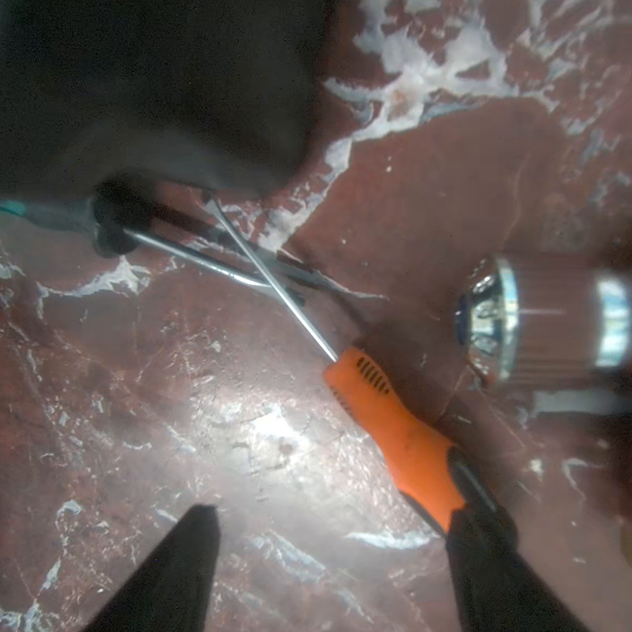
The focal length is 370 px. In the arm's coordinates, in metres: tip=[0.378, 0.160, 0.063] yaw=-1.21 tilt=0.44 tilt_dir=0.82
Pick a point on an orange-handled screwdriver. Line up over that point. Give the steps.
Orange-handled screwdriver: pixel (439, 485)
Spot straight below the gripper: (360, 441)
Offset right in the image ≈ 0.028 m
Offset up in the image ≈ 0.003 m
Image right, in the arm's axes = (cos(yaw), sin(yaw)) = (cos(-1.21), sin(-1.21)) = (0.353, -0.936)
Image up, in the arm's axes = (-sin(yaw), cos(yaw)) = (0.936, 0.353)
Move = offset right * image right + offset up * image up = 0.028 * (0.353, -0.936) + 0.003 * (0.936, 0.353) = (0.013, -0.025) m
Target = tip + move = (0.378, 0.160) + (0.013, -0.025) = (0.391, 0.135) m
Distance to move = sqrt(0.013^2 + (-0.025)^2) = 0.028 m
Lined up already (within 0.02 m)? 0.028 >= 0.02, so no
